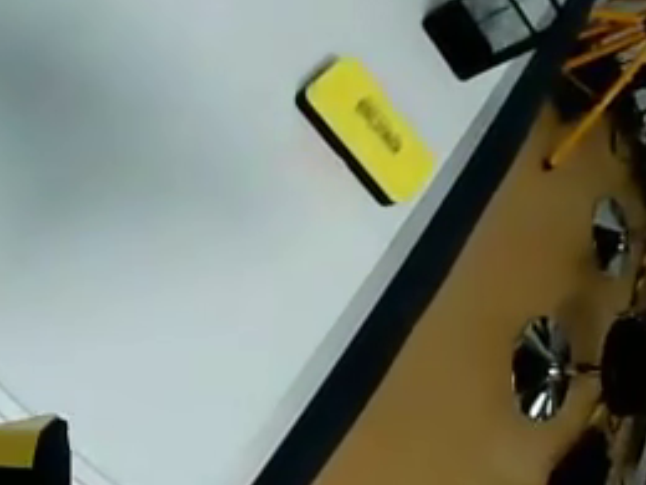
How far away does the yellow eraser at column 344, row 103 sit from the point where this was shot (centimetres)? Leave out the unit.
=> 36.1
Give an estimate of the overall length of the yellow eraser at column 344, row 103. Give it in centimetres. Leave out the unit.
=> 11.0
